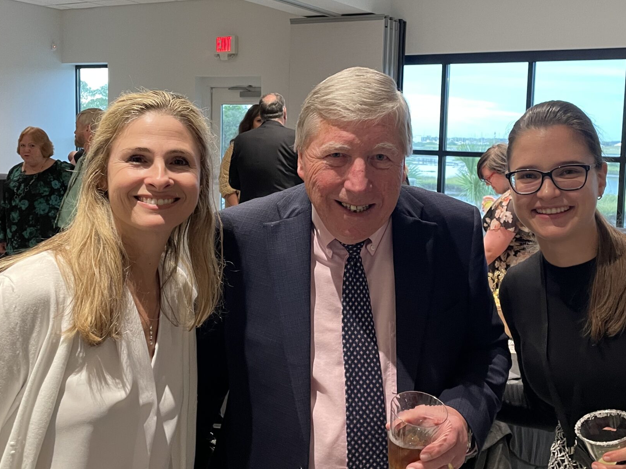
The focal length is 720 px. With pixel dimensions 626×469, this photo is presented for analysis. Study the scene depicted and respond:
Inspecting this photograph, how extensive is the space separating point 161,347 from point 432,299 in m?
0.53

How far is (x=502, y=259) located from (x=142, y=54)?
316 inches

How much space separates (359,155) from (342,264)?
0.78 ft

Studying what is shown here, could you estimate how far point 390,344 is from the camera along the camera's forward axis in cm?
143

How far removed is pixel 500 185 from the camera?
3549mm

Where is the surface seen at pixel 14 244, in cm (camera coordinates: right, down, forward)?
(-178, 5, 439)

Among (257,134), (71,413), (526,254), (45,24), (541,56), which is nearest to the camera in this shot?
(71,413)

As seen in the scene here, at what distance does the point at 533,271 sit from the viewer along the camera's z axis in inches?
61.5

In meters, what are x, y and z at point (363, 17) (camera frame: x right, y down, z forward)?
(0.56, -2.42, 7.82)

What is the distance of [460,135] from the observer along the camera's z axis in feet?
26.7

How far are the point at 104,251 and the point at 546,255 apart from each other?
0.91 meters

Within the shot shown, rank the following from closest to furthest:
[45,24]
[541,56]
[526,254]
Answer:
[526,254] < [541,56] < [45,24]

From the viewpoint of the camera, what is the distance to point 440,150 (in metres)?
8.24

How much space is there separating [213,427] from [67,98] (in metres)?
10.1

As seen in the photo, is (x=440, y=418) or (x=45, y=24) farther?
(x=45, y=24)

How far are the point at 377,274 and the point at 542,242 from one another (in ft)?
1.23

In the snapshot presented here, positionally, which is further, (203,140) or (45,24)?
(45,24)

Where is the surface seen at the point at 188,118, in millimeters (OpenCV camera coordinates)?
(-236, -221, 1361)

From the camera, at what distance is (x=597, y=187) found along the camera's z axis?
1497mm

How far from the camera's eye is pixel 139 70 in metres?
10.0

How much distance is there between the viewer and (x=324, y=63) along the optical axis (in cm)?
815

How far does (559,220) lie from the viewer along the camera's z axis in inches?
57.3

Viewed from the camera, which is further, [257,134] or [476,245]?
[257,134]
